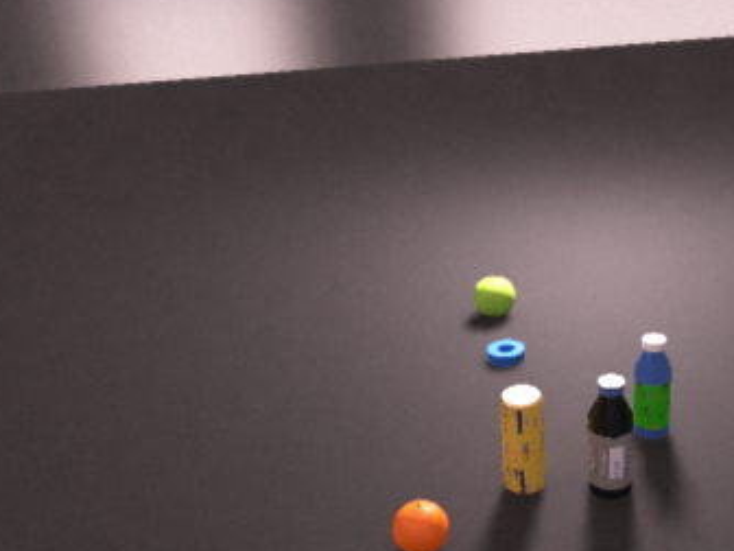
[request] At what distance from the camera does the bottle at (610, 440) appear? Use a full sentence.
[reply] The picture puts the bottle at (610, 440) at a depth of 93.4 cm.
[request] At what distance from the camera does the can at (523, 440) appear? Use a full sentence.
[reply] The picture puts the can at (523, 440) at a depth of 96.7 cm.
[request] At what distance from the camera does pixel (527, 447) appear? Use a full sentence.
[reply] The picture puts pixel (527, 447) at a depth of 97.0 cm.
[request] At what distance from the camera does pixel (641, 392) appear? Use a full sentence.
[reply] The picture puts pixel (641, 392) at a depth of 105.8 cm.
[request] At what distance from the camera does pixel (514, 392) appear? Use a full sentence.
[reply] The picture puts pixel (514, 392) at a depth of 98.1 cm.
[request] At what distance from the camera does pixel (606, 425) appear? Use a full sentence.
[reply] The picture puts pixel (606, 425) at a depth of 93.0 cm.
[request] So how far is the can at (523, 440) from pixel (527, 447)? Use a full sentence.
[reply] A straight line from the can at (523, 440) to pixel (527, 447) would be 1.1 cm long.
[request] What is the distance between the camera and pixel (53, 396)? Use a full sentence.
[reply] The distance between the camera and pixel (53, 396) comes out to 143.4 cm.
